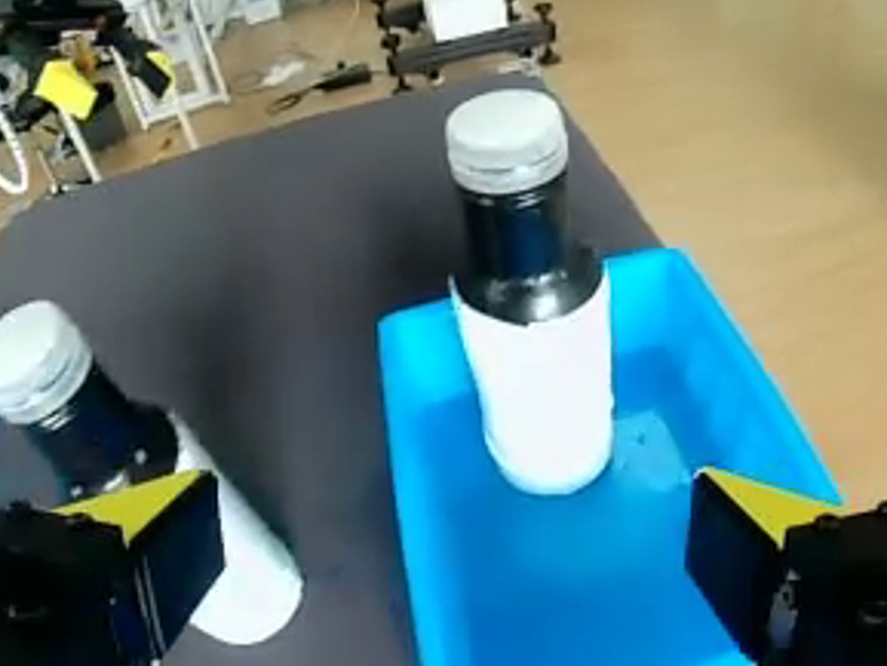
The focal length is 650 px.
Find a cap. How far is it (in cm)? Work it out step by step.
Location: (507, 133)
Edge pixels: (446, 142), (566, 142)
Size in the image = 566 - 446 = 120 px
Real size: about 4.0 cm
Distance = focal length * real size / size in the image = 650 * 4.0 / 120 = 21.7 cm
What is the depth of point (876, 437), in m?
1.091
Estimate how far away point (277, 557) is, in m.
0.282
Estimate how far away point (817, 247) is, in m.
1.529
